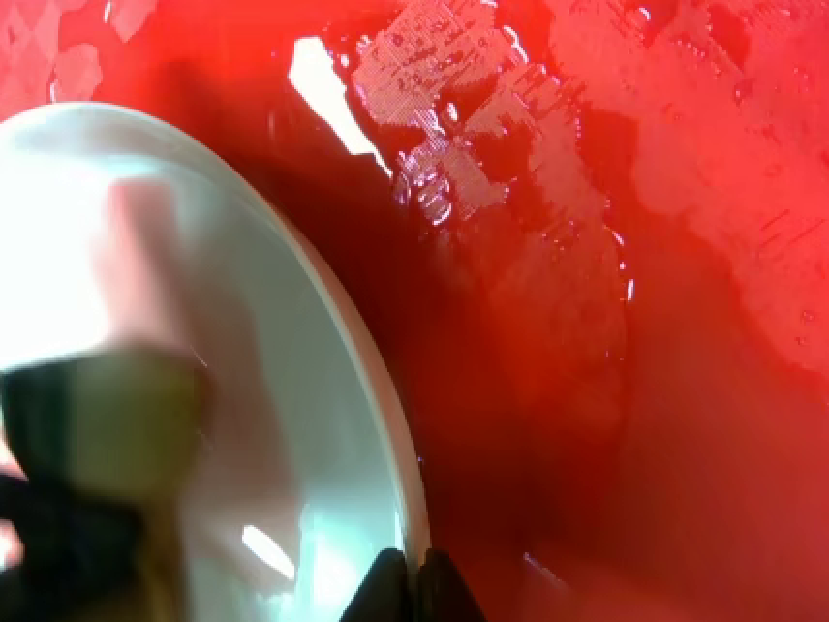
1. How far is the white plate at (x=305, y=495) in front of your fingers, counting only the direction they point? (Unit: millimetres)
Roughly 29 mm
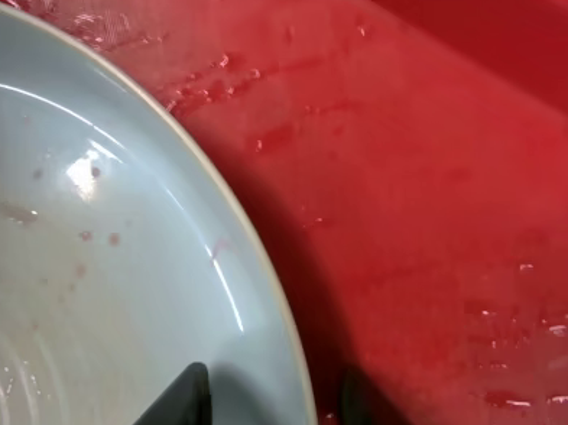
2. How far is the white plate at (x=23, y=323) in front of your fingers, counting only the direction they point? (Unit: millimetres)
Roughly 11 mm
